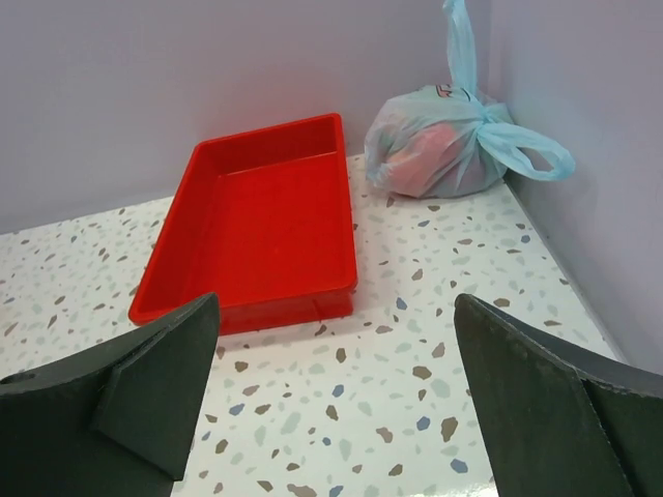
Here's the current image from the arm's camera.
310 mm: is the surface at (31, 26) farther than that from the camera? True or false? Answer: True
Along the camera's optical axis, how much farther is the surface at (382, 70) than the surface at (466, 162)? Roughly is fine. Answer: The difference in camera distance, the surface at (382, 70) minus the surface at (466, 162), is 129 mm.
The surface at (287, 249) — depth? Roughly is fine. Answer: The estimated depth of the surface at (287, 249) from the camera is 638 mm.
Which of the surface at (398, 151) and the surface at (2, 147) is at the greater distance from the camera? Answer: Looking at the surface at (398, 151) and the surface at (2, 147), the one further back is the surface at (2, 147).
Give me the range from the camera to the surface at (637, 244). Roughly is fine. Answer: The estimated depth of the surface at (637, 244) from the camera is 411 mm.
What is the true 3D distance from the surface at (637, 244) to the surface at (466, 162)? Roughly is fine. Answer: The distance from the surface at (637, 244) to the surface at (466, 162) is 257 mm.
